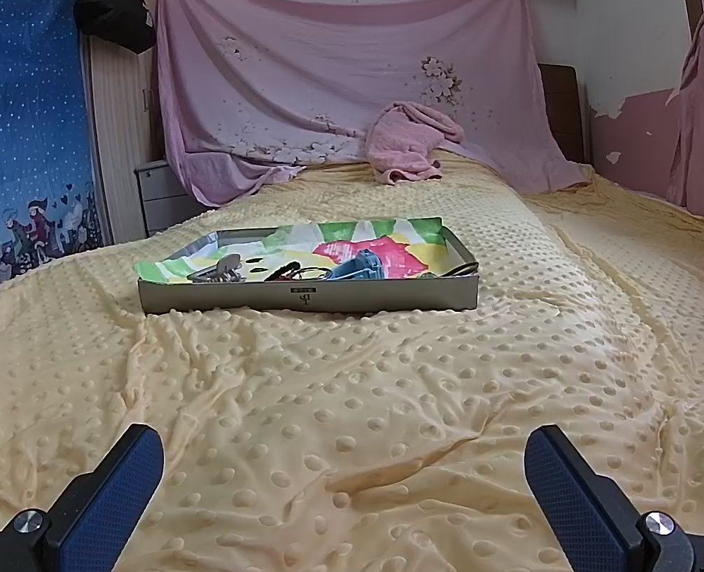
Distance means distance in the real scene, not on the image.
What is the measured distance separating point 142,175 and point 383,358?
1.631 meters

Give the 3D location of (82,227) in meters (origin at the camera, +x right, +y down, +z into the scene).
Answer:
(-0.855, -0.196, 1.185)

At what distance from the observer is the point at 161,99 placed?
1.576 meters

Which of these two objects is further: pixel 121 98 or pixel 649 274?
pixel 121 98

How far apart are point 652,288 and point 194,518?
2.214ft

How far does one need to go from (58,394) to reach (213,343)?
13.9 centimetres

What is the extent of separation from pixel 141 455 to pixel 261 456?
129mm

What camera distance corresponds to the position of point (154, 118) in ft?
5.391

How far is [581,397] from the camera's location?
0.834 feet

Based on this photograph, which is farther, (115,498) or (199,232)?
(199,232)

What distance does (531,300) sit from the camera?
0.411m

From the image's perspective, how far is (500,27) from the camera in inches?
63.75

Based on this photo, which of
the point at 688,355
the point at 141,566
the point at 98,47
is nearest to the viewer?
the point at 141,566

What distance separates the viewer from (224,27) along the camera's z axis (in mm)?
1668

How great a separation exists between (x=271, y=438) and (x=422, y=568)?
10.8cm

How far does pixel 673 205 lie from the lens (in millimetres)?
932

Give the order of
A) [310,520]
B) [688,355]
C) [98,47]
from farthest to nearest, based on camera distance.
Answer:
[98,47] → [688,355] → [310,520]

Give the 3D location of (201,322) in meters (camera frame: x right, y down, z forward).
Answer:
(-0.137, 0.033, 0.378)

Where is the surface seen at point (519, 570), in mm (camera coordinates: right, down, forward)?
(73, 120, 146)

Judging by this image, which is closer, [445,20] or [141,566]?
[141,566]

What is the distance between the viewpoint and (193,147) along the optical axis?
1.573m

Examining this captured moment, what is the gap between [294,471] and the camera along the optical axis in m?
0.204

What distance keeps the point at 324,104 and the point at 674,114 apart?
131.2 cm
